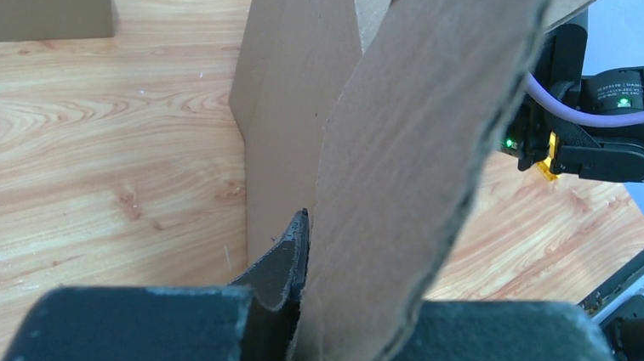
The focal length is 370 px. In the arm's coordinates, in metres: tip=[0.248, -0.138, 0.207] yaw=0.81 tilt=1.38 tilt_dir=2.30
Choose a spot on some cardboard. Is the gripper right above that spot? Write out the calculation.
Cardboard: at (14, 5)
Where the gripper would land: (226, 295)
Gap right in the image ≈ -0.208 m
Gap up in the image ≈ 0.210 m
Image right, in the arm's axes = (cos(yaw), sin(yaw)) = (cos(0.81), sin(0.81)) = (0.689, 0.724)
Image up, in the arm's axes = (-sin(yaw), cos(yaw)) = (-0.724, 0.689)
Move = gap right × image right + gap up × image up = -0.208 × (0.689, 0.724) + 0.210 × (-0.724, 0.689) = (-0.295, -0.006) m
Goal = tip + move = (0.248, -0.138) + (-0.295, -0.006) = (-0.047, -0.144) m
Length of the move = √((-0.295)² + (-0.006)²) = 0.295 m
Lined up (within 0.02 m)? 0.295 ≥ 0.02, so no
